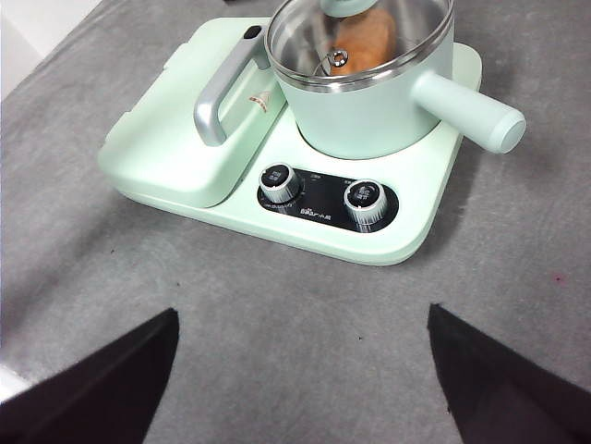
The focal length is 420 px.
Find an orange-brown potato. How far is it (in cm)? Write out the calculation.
Position in the image: (366, 34)
Edges: (336, 48), (395, 32)
Size in the image = √((395 - 336)² + (48 - 32)²) = 61 px
Physical size ≈ 5.2 cm
Depth = focal length · physical size / size in the image = 420 · 5.2 / 61 = 35.8 cm
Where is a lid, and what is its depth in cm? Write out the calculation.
Position in the image: (327, 45)
Edges: (266, 46), (436, 46)
Size in the image = 436 - 266 = 170 px
Physical size ≈ 13.8 cm
Depth = focal length · physical size / size in the image = 420 · 13.8 / 170 = 34.1 cm
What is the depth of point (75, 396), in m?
0.077
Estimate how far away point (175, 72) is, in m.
0.490
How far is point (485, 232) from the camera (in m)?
0.367
